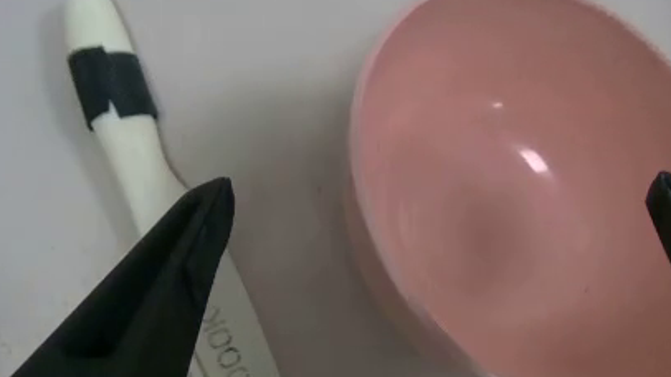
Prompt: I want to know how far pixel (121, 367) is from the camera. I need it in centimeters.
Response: Depth: 7.9 centimeters.

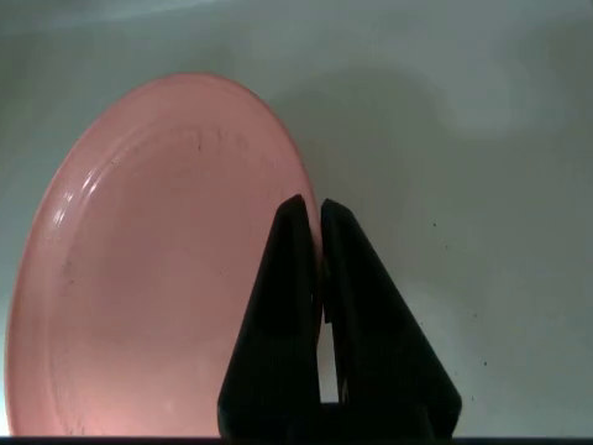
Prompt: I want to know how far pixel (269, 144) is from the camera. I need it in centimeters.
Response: Depth: 13.0 centimeters.

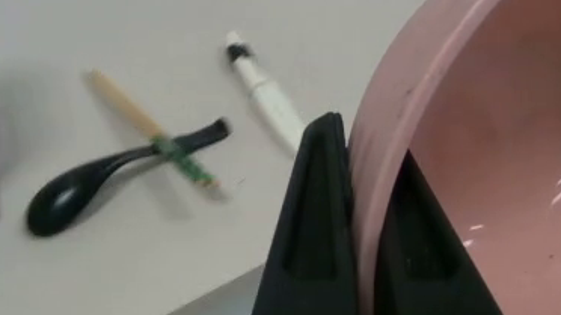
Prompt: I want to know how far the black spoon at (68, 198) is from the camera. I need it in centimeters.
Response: Depth: 35.4 centimeters.

